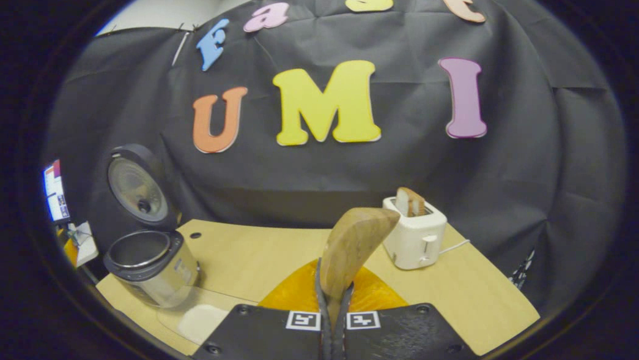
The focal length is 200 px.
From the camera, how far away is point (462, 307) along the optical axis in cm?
25.6

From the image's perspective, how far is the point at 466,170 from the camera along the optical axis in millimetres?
539

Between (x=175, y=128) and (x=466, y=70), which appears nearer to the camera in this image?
(x=466, y=70)

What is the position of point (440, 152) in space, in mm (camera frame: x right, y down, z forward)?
(379, -103, 547)

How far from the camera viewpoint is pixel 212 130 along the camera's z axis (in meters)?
0.81

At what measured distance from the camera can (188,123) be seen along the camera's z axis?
0.84 metres

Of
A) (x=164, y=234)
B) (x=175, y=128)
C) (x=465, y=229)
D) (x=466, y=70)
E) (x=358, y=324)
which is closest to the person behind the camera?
(x=358, y=324)

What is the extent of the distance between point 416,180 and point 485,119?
34.4 cm

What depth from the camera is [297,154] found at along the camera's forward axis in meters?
0.70

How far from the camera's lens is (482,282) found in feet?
1.00

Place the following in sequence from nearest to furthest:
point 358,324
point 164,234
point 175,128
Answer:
point 358,324
point 164,234
point 175,128

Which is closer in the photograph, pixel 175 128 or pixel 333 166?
pixel 333 166

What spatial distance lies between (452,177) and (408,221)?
11.63 inches

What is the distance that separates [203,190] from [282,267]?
63.4 cm

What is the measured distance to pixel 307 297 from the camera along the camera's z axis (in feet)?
0.29

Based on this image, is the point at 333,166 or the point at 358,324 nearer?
the point at 358,324

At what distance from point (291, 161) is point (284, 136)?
10.5cm

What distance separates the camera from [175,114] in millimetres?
843

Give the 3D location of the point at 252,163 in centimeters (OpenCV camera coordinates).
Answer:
(-26.6, -7.5, 76.5)

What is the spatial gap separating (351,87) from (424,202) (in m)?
0.46

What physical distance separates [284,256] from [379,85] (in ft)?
2.23

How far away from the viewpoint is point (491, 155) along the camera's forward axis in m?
0.48

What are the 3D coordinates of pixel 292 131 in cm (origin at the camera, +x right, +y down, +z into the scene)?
(-9.6, -19.4, 69.4)
